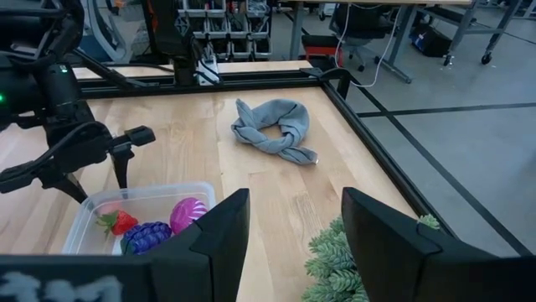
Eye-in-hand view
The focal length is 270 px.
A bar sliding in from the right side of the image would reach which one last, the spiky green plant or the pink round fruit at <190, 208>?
the pink round fruit
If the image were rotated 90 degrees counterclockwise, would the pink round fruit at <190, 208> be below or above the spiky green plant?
below
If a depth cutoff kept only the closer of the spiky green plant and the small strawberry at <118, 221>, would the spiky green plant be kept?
yes
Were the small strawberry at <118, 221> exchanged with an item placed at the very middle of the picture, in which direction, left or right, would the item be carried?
left
